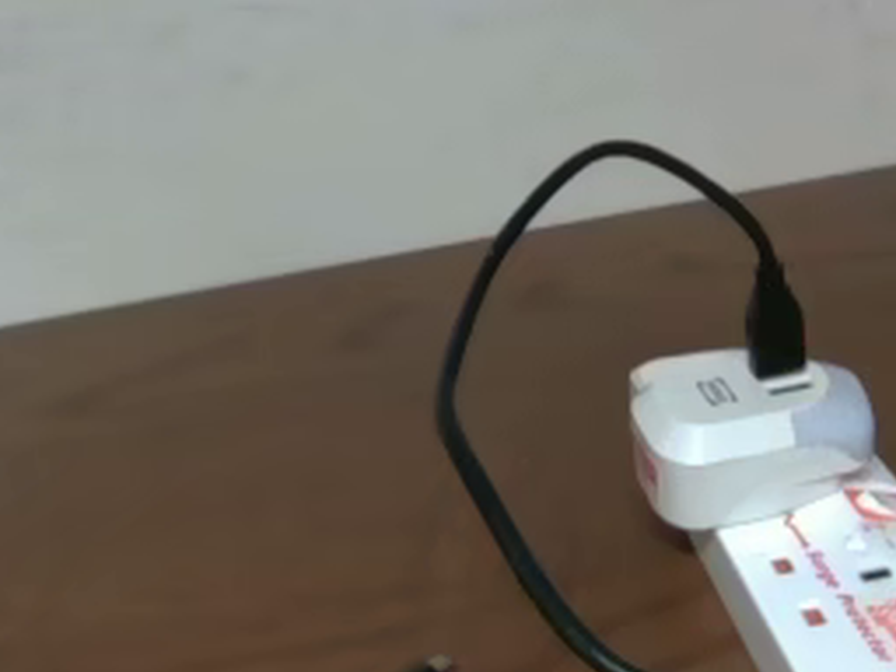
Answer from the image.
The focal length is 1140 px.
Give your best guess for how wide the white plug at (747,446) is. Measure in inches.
about 2.7 in
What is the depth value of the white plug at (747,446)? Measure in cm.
about 33.0 cm
